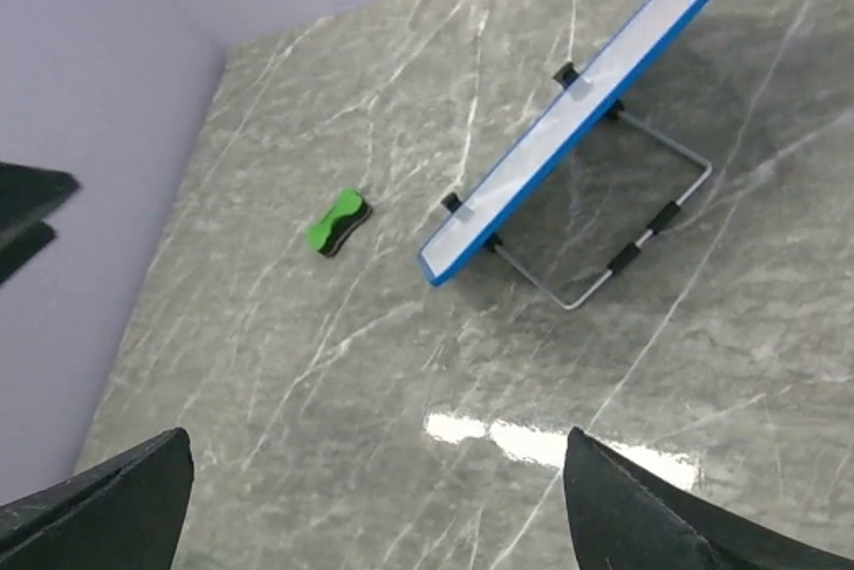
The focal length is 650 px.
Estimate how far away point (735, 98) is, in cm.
49.6
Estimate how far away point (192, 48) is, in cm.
94.1
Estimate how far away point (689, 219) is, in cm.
48.7
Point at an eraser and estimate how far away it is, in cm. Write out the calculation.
Location: (336, 224)
Edges: (313, 250), (363, 195)
Span in the image = √((363 - 313)² + (250 - 195)²) = 74 px
Actual span ≈ 7.8 cm
Depth = focal length · actual span / span in the image = 650 · 7.8 / 74 = 68.5 cm
